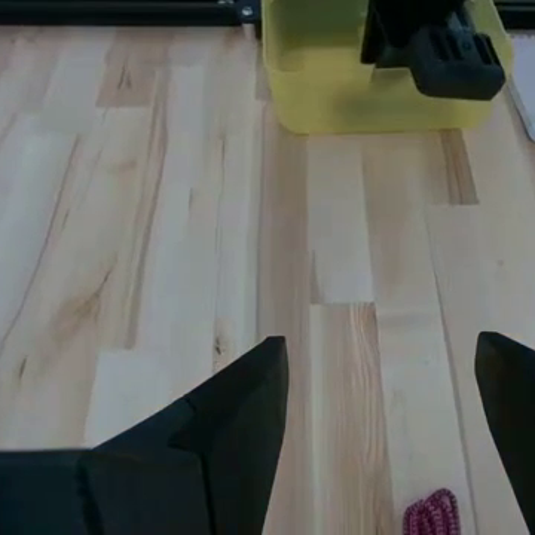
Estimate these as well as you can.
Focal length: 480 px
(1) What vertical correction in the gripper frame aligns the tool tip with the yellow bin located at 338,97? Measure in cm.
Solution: 5.6 centimetres up
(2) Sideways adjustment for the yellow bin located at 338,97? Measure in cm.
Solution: 1.1 centimetres left
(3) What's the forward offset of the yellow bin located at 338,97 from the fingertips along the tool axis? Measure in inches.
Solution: 11.2 inches
